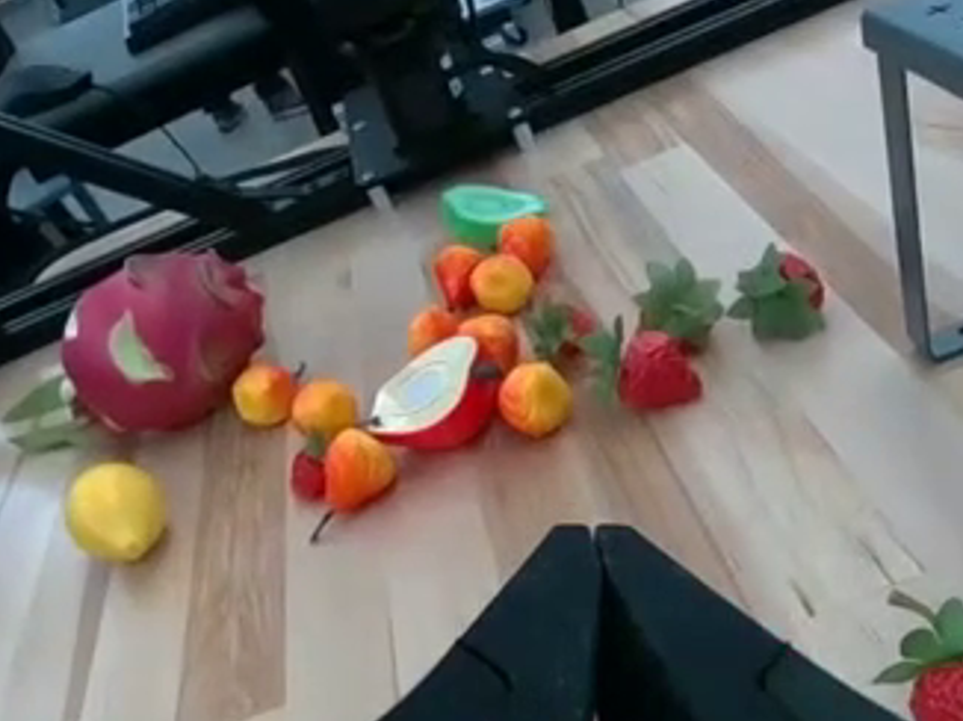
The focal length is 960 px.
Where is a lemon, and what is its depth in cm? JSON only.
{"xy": [119, 503], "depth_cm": 42.9}
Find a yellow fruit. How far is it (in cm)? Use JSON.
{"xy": [497, 279], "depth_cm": 48.2}
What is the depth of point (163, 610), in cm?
41.1
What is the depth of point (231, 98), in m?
1.043
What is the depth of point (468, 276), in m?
0.501
